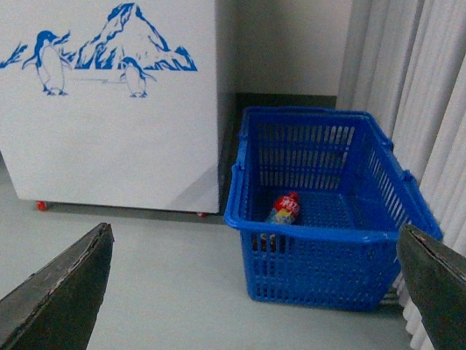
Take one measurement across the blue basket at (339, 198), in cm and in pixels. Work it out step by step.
Actual size ~ 33.5 cm
Edges: (228, 198), (434, 218)
Size in pixels = sqrt((434 - 228)**2 + (218 - 198)**2) = 207 px
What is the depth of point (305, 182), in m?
0.97
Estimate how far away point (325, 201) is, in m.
0.94
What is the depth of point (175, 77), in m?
0.69
